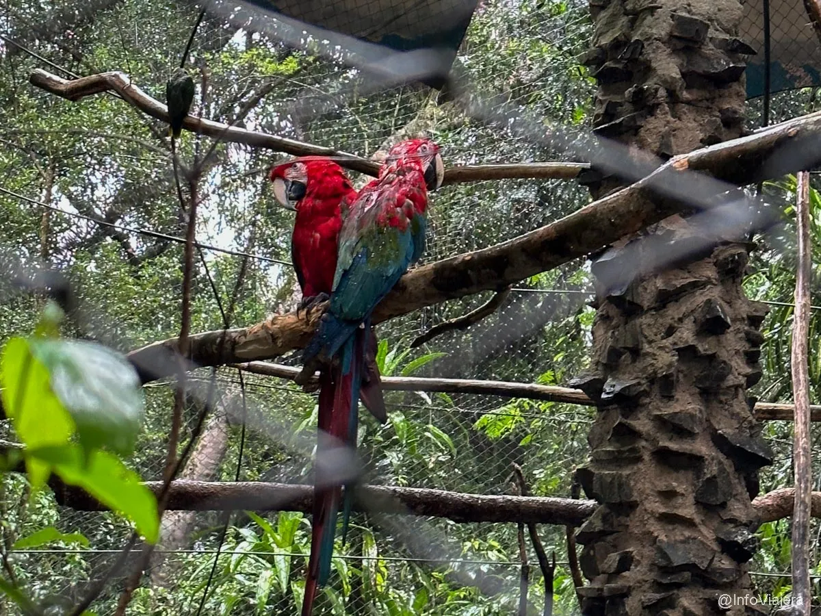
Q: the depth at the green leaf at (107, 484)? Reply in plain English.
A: Maybe 0.86 m.
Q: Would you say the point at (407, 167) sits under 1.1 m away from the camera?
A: nope
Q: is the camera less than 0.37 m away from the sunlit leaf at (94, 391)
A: nope
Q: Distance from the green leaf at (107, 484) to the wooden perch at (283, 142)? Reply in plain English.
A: Around 1.75 m, point to point.
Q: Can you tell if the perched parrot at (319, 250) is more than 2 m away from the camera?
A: yep
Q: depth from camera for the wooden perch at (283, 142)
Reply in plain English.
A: 2.55 m.
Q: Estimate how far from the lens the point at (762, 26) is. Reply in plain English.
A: 2.85 m from the camera.
